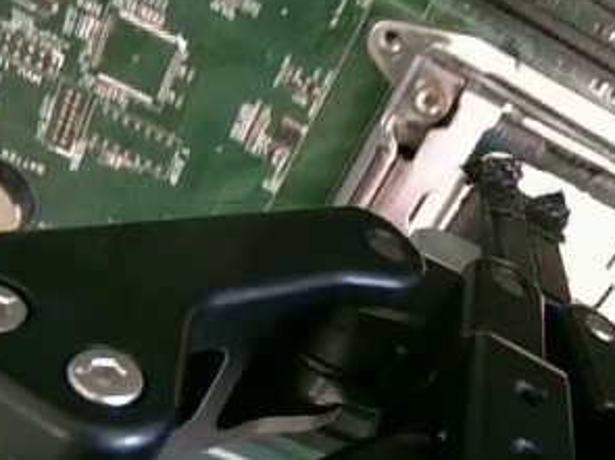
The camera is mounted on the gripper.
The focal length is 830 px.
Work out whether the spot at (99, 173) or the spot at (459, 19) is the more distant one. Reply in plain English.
The spot at (99, 173), it's more distant.

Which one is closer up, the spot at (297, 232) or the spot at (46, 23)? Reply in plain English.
The closer one is the spot at (297, 232).

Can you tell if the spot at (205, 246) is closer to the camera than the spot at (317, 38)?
yes

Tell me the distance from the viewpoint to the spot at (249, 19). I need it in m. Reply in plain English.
Approximately 0.177 m.

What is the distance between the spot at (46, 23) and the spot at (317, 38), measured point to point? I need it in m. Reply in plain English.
Roughly 0.057 m.

